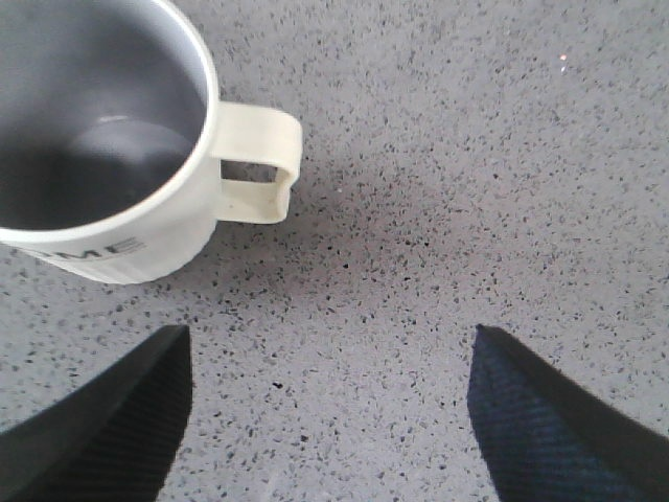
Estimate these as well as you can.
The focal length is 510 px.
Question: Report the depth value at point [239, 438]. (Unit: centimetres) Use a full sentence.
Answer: The estimated depth of point [239, 438] from the camera is 20.3 centimetres.

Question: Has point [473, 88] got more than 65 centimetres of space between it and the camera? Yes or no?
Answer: no

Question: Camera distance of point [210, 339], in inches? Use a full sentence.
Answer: The depth of point [210, 339] is 8.3 inches.

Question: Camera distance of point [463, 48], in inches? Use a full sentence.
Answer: The z-distance from the camera to point [463, 48] is 10.6 inches.

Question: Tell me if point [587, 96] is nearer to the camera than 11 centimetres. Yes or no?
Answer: no

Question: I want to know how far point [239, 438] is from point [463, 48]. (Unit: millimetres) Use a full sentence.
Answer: The vector from point [239, 438] to point [463, 48] has a length of 218 millimetres.

